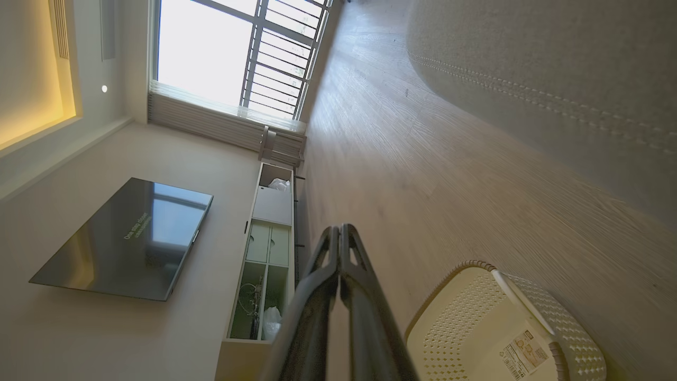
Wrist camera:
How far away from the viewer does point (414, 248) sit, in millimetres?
~812 mm
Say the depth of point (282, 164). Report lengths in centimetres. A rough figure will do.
~307 cm
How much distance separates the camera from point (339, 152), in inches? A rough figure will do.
~72 in
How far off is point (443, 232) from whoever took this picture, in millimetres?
~708 mm
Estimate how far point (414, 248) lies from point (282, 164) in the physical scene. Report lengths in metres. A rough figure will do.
~2.46 m
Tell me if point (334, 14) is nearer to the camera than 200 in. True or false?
True
